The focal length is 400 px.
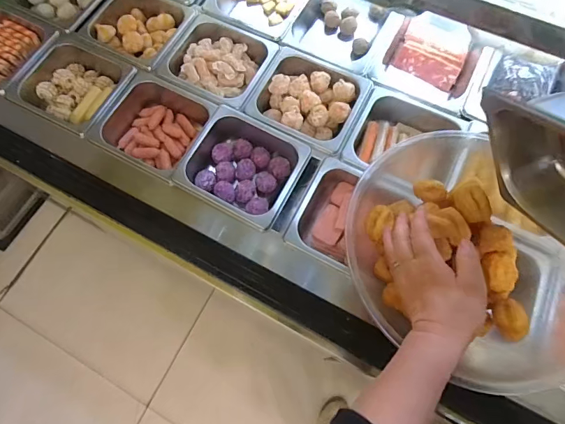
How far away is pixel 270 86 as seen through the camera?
0.675 m

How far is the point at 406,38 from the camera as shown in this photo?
2.511 feet

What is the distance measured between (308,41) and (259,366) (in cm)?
95.3

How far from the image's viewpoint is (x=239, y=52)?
2.314 ft

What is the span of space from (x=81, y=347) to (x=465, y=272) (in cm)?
124.5

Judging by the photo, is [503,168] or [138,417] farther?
[138,417]

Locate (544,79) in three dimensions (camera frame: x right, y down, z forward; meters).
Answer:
(0.466, -0.240, 0.732)

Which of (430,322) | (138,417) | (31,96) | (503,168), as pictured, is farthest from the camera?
(138,417)

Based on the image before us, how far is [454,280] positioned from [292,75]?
444 mm

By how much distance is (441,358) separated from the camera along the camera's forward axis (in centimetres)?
37.5

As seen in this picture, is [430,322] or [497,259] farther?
[497,259]

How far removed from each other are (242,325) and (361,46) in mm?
903

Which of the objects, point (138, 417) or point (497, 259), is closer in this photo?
point (497, 259)

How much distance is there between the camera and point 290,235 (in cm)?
58.2

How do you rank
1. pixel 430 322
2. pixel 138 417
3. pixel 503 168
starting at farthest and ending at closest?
pixel 138 417 → pixel 503 168 → pixel 430 322

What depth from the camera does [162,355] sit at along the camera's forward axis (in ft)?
4.015

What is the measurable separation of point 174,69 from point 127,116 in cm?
11.6

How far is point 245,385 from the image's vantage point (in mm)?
1250

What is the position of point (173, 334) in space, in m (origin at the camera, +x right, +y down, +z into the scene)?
(-0.340, 0.375, 1.238)

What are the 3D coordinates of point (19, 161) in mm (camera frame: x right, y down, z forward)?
(-422, -81, 604)

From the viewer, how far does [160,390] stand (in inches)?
47.71

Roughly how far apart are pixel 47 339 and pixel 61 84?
94.4 cm

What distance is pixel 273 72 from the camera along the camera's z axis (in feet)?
2.204
